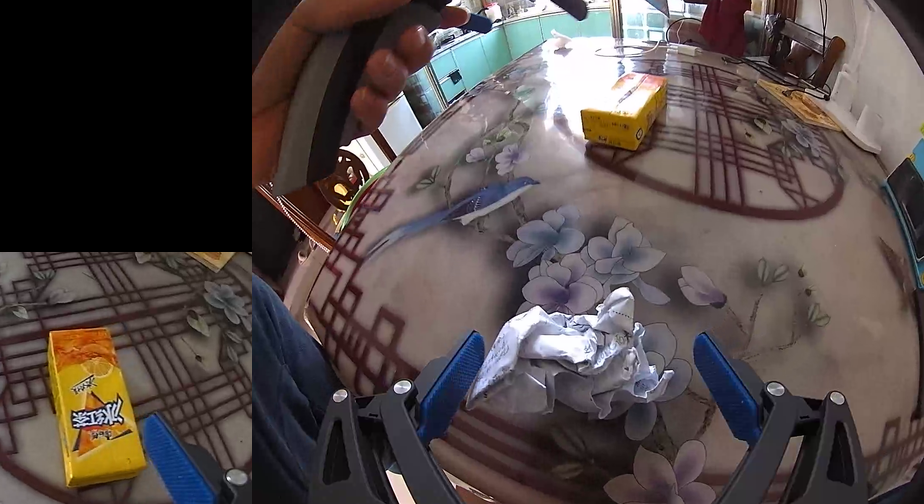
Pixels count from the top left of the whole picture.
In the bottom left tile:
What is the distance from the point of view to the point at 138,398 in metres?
0.29

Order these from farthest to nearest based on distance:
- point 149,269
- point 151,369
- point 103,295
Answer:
point 149,269
point 103,295
point 151,369

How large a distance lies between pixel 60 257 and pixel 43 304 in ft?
0.31

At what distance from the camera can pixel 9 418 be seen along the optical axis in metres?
0.24

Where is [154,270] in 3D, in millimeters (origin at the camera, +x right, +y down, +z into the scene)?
(45, -146, 402)

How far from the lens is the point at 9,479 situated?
21.8cm

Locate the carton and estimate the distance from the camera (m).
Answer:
[94,410], 0.229 m

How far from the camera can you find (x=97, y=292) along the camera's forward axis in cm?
35.2

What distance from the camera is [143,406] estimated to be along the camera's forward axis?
0.29 metres

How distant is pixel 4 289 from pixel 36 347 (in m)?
0.10

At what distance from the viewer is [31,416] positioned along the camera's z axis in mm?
251

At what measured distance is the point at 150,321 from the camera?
347 mm

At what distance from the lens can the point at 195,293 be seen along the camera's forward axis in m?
0.40

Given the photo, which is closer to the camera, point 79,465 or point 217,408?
point 79,465

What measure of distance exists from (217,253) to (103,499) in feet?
1.36

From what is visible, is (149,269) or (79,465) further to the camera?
(149,269)

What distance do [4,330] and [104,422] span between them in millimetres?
153

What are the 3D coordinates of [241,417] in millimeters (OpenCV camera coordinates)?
(129, 46, 309)
